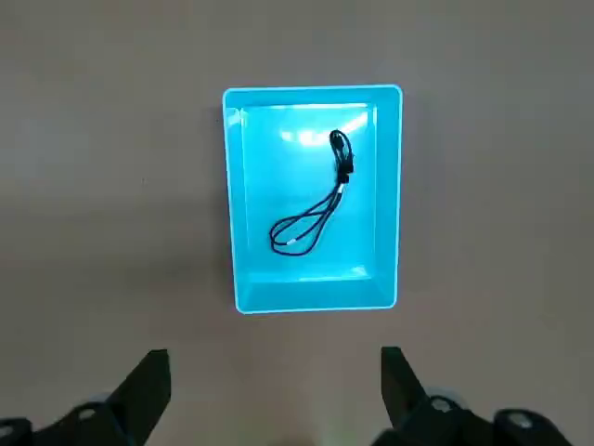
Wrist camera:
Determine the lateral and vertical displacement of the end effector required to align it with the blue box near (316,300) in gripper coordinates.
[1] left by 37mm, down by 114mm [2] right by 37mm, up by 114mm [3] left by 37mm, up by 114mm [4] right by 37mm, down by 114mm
[4]

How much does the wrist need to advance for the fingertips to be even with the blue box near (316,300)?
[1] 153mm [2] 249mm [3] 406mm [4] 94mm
[3]

